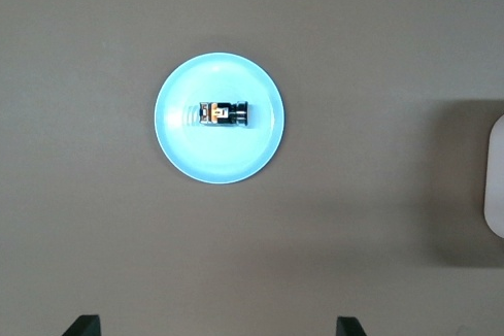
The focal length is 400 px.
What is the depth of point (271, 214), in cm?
60.4
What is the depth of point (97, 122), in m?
0.584
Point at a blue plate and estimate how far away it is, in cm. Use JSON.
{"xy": [213, 155], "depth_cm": 58.8}
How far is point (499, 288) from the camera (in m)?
0.624
